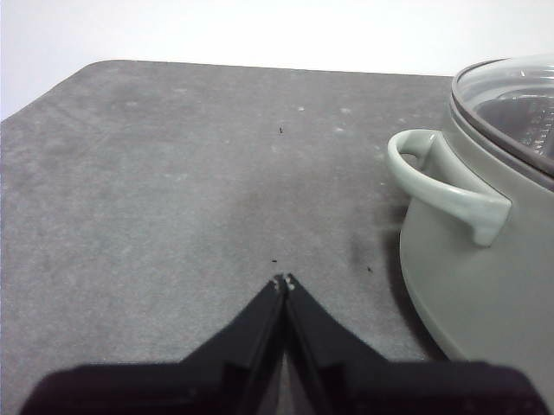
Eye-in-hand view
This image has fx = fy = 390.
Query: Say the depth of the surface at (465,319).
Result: 7.7 in
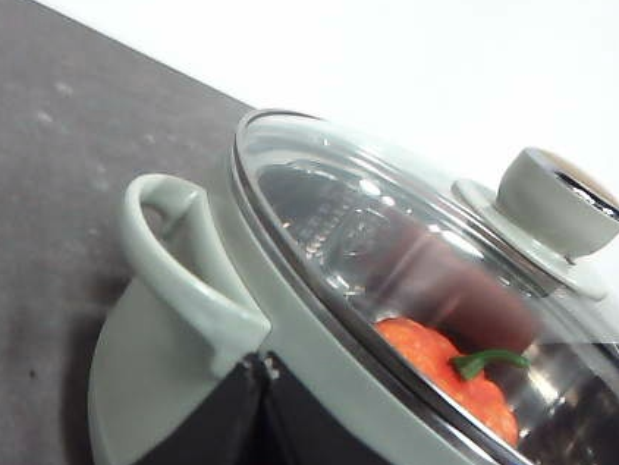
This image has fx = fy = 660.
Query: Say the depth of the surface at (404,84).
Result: 36.2 in
